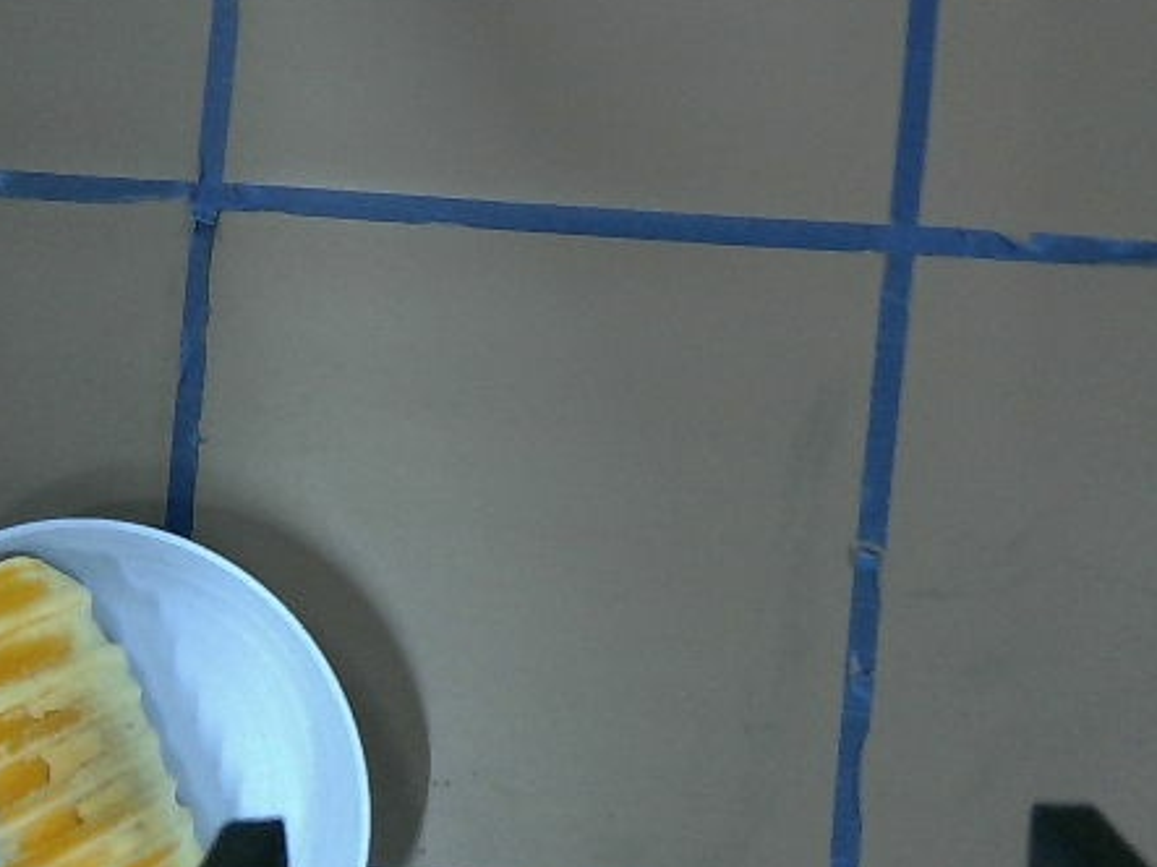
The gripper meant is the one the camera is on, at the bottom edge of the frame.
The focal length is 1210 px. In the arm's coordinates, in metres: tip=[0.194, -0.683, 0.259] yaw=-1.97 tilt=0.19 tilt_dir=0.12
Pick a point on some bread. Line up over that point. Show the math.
Bread: at (43, 727)
Where the gripper would land: (674, 606)
Error right in the picture ~ -0.207 m
Error up in the picture ~ -0.032 m
Picture right, in the arm's axes = (cos(yaw), sin(yaw)) = (cos(-1.97), sin(-1.97)) = (-0.389, -0.921)
Picture up, in the arm's axes = (-sin(yaw), cos(yaw)) = (0.921, -0.389)
Move = error right * picture right + error up * picture up = -0.207 * (-0.389, -0.921) + (-0.032) * (0.921, -0.389) = (0.051, 0.203) m
Goal = tip + move = (0.194, -0.683) + (0.051, 0.203) = (0.245, -0.480) m
Length of the move = sqrt(0.051**2 + 0.203**2) = 0.209 m
Lined up before the move (within 0.02 m)? 0.209 >= 0.02, so no
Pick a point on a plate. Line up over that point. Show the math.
Plate: at (246, 701)
Where the gripper would land: (674, 606)
Error right in the picture ~ -0.153 m
Error up in the picture ~ -0.031 m
Picture right, in the arm's axes = (cos(yaw), sin(yaw)) = (cos(-1.97), sin(-1.97)) = (-0.389, -0.921)
Picture up, in the arm's axes = (-sin(yaw), cos(yaw)) = (0.921, -0.389)
Move = error right * picture right + error up * picture up = -0.153 * (-0.389, -0.921) + (-0.031) * (0.921, -0.389) = (0.031, 0.153) m
Goal = tip + move = (0.194, -0.683) + (0.031, 0.153) = (0.225, -0.530) m
Length of the move = sqrt(0.031**2 + 0.153**2) = 0.156 m
Lined up before the move (within 0.02 m)? 0.156 >= 0.02, so no
